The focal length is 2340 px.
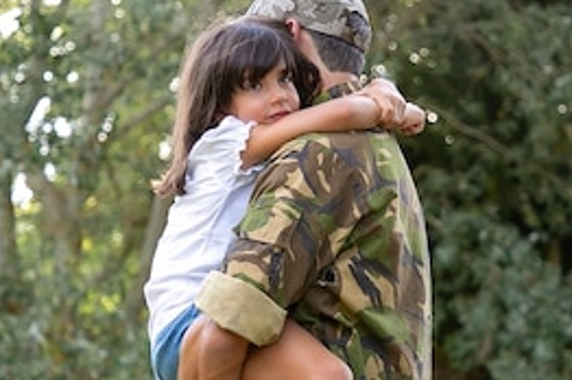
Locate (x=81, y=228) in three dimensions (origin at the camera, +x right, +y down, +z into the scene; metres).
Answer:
(-1.83, 0.34, 21.05)

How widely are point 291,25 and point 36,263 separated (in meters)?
15.7

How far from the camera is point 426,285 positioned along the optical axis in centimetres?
430

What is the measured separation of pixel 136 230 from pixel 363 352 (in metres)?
17.6

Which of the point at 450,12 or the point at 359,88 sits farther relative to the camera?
the point at 450,12

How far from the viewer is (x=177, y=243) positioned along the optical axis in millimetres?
4295

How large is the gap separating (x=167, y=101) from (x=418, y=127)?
1459 centimetres

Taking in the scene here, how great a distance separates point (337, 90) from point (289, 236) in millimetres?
368

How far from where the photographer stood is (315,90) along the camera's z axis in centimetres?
432

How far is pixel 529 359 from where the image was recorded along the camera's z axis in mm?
19253

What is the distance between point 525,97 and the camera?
19.3 metres

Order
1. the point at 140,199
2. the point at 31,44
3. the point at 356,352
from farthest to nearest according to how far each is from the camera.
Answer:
the point at 140,199, the point at 31,44, the point at 356,352

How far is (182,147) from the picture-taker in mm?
4325

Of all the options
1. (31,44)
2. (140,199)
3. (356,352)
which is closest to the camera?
(356,352)

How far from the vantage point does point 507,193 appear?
810 inches

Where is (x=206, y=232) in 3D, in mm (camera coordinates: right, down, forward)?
(-145, 78, 4276)

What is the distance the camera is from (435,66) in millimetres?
20537

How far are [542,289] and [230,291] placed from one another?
15.3 meters

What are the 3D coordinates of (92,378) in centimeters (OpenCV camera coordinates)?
(-151, 148, 1835)

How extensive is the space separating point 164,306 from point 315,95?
1.57ft

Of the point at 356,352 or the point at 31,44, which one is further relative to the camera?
the point at 31,44

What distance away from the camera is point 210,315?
13.2ft

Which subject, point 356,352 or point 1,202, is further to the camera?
point 1,202
